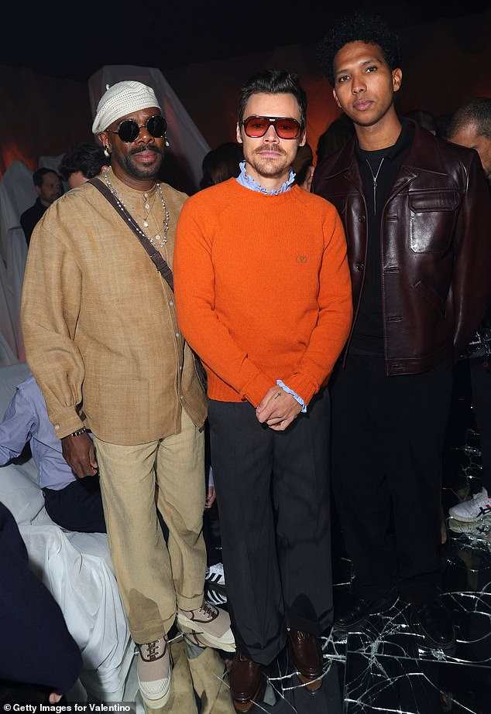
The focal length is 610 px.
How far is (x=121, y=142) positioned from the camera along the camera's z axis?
6.42 feet

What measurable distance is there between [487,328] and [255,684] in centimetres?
170

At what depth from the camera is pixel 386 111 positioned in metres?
2.00

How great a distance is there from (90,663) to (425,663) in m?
1.19

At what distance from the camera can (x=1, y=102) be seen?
6.01 meters

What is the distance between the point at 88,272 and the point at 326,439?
94cm

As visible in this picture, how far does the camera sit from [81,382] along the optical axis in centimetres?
195

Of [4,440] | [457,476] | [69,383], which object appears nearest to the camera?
[69,383]

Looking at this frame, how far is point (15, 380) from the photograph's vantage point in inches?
115

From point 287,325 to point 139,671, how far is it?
4.46 feet

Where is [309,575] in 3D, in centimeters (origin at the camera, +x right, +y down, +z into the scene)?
(22, 75, 207)

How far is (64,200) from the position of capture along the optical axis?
192cm

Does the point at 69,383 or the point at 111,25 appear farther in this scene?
the point at 111,25

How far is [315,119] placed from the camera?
741cm

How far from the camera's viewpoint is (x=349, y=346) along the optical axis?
2.16m

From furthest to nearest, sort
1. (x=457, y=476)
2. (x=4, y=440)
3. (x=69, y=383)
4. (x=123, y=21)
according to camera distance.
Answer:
(x=123, y=21), (x=457, y=476), (x=4, y=440), (x=69, y=383)

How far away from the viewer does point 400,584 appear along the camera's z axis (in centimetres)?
230

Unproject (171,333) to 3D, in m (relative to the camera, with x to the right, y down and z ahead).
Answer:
(-0.24, -0.08, 2.01)

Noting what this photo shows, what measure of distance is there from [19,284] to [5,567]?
4837 mm

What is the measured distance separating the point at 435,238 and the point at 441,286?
177mm

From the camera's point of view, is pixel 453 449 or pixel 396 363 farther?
pixel 453 449

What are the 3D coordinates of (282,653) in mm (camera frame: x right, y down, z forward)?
(136, 1097, 2240)

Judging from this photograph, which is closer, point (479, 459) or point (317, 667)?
point (317, 667)
